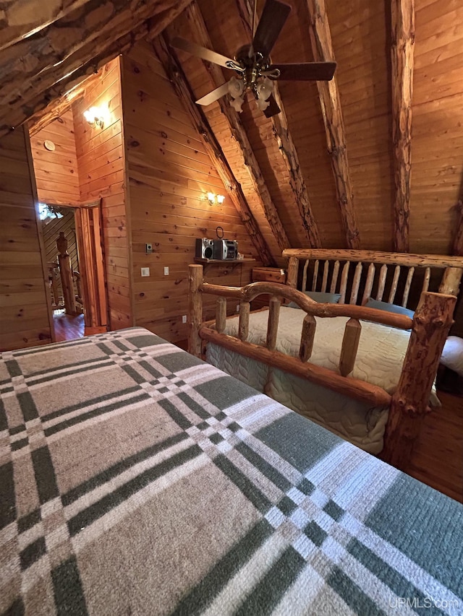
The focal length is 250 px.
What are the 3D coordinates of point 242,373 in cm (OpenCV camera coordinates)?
(10, 59, 220)

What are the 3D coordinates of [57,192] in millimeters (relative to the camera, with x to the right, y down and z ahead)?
(-2397, -1595, 3381)

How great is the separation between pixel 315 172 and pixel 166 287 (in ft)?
7.73

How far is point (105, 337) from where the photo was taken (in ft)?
4.84

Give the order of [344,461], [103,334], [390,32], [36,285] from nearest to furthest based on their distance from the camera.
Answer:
1. [344,461]
2. [103,334]
3. [390,32]
4. [36,285]

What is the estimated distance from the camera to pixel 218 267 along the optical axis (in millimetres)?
3980

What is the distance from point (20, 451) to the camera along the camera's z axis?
2.23 ft

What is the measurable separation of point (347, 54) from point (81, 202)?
11.5 ft

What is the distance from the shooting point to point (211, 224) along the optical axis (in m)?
3.76

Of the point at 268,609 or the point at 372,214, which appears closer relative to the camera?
the point at 268,609

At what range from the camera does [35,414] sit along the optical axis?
0.82 meters

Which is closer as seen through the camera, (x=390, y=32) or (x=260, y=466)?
(x=260, y=466)

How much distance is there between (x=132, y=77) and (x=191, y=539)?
3723 mm

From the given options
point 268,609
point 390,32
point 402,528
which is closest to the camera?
point 268,609

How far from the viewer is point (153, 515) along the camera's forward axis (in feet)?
1.76

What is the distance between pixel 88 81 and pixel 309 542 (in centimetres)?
417

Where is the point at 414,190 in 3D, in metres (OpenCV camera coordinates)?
(1.93, -1.25, 2.59)

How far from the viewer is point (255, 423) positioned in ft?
2.73

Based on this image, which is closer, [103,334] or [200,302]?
[103,334]

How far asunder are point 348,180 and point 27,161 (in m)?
3.21

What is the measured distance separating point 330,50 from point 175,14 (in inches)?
58.0

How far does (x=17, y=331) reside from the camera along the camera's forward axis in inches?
91.6

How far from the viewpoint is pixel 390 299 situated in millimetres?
3125
